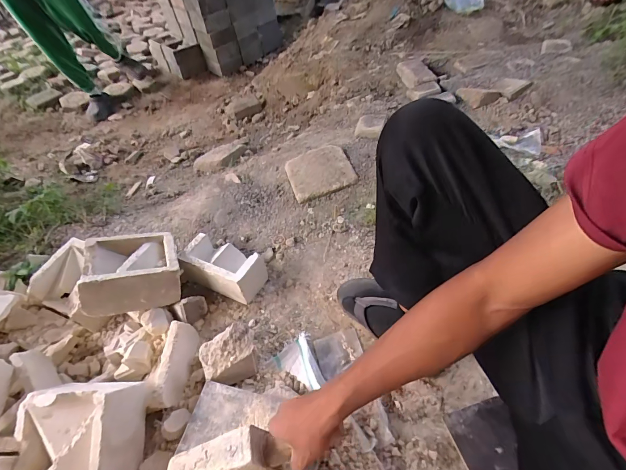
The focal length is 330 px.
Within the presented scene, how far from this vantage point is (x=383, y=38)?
180.7cm

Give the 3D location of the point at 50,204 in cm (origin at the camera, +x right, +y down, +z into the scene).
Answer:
(-90.4, -10.6, 113.4)

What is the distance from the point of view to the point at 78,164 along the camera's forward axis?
172.4 centimetres

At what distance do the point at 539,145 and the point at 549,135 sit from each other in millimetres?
68

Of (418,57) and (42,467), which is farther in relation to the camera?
(418,57)

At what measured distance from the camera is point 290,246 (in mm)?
923

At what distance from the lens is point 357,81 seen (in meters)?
1.579

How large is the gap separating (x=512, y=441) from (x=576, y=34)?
1.905 metres

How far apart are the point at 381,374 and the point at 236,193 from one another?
0.887 meters

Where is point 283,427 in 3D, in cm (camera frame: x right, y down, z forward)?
(-4.1, 26.3, 45.1)

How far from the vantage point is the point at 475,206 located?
42.1 cm

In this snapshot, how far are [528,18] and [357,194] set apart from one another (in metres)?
1.676

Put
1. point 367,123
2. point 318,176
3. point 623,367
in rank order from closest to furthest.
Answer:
point 623,367, point 318,176, point 367,123

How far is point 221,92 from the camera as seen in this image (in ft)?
7.169

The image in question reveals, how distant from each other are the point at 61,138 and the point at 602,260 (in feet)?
8.264

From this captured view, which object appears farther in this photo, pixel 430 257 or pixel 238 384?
pixel 238 384

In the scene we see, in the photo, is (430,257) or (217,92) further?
(217,92)

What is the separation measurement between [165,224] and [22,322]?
0.432m

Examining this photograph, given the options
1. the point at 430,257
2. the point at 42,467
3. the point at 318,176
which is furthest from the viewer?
the point at 318,176

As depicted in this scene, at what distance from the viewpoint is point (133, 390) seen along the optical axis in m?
0.614

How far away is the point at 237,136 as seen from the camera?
5.958ft

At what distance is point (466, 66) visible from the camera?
1460 mm

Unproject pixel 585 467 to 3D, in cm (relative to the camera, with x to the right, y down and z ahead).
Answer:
(24.3, 20.7, 29.3)
